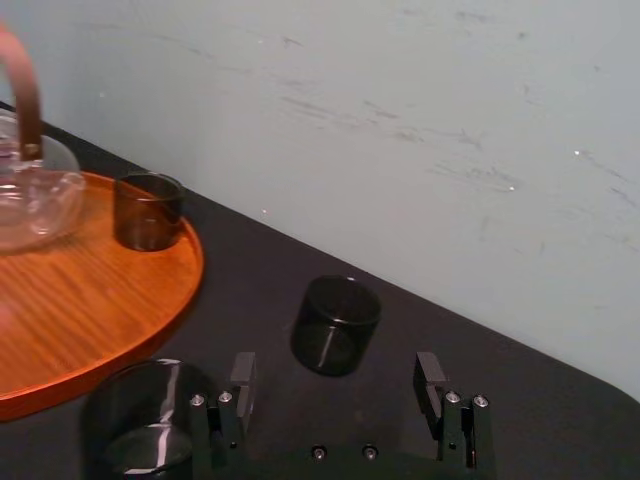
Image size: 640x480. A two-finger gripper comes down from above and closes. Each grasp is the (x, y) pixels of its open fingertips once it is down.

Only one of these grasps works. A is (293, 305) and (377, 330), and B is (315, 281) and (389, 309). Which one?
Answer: A

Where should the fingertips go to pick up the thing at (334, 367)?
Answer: [[289, 306], [382, 342]]

